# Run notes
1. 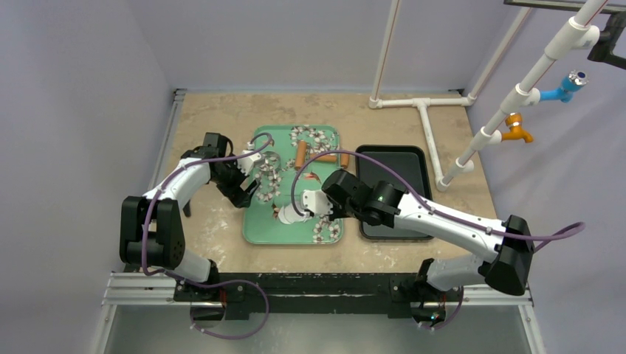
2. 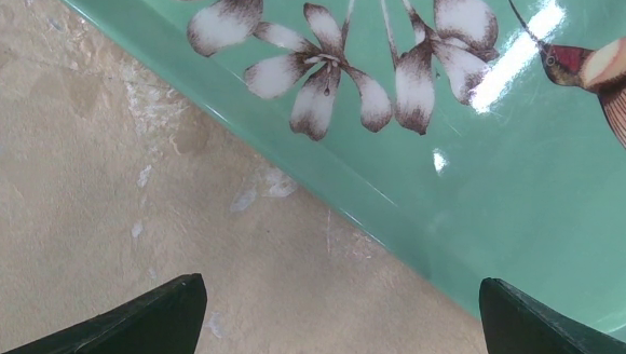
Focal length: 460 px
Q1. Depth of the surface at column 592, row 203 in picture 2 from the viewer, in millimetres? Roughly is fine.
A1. roughly 176 millimeters

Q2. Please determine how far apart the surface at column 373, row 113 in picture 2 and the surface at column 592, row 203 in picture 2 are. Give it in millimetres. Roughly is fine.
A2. roughly 98 millimeters

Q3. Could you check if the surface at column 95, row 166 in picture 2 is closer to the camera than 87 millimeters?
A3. nope

